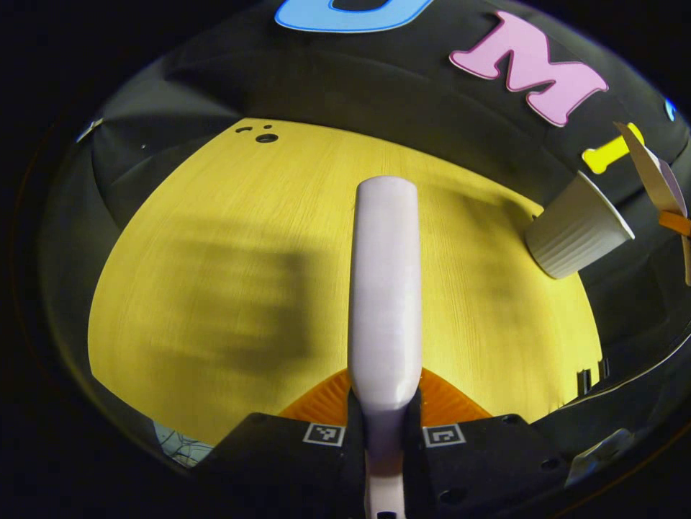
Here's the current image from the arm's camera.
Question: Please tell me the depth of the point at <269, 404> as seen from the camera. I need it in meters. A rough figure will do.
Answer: Roughly 0.18 m.

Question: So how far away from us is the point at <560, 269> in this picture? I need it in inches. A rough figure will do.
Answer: The camera is 14 in from the point at <560, 269>.

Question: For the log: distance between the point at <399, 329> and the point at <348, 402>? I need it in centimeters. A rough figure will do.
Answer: ~5 cm

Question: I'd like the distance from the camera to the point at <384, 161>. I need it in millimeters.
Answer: Depth: 448 mm.

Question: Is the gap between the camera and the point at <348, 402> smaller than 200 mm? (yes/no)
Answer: Yes

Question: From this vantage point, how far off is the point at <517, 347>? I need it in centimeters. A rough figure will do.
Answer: That's 26 cm.

